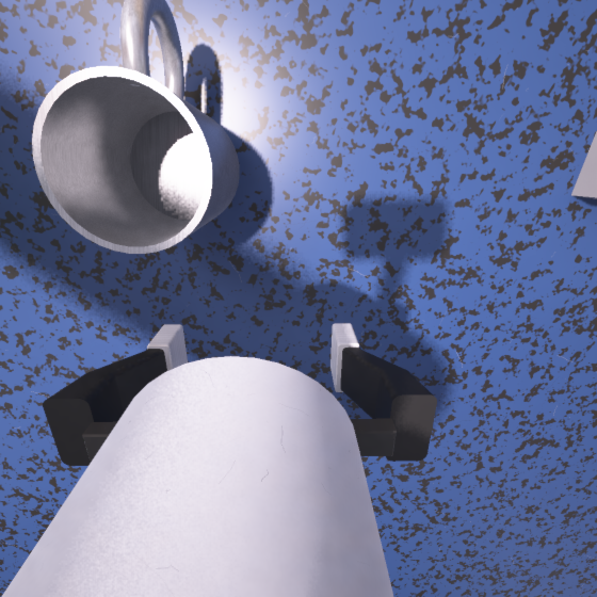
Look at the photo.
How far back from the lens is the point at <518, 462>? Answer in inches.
Looks like 12.3 inches.
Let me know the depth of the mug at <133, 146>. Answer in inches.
About 8.1 inches.
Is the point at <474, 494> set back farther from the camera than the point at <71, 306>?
yep
